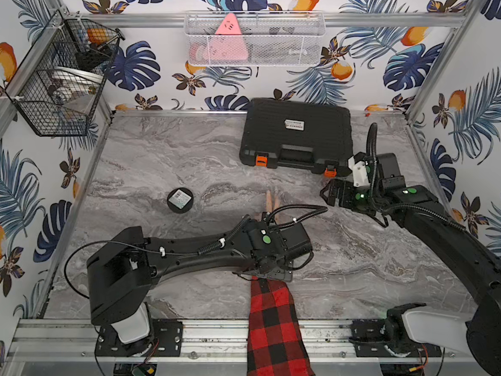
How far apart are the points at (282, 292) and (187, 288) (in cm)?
25.0
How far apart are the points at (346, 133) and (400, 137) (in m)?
0.237
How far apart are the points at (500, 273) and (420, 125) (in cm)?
88.4
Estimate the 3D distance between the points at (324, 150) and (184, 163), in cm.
46.9
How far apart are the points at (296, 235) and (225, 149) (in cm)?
56.4
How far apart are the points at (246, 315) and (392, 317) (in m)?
0.336
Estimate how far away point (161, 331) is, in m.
0.775
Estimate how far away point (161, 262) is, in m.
0.452
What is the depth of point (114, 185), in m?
1.041
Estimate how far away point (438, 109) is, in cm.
111.1
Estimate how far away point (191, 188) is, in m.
1.031
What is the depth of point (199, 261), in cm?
47.9
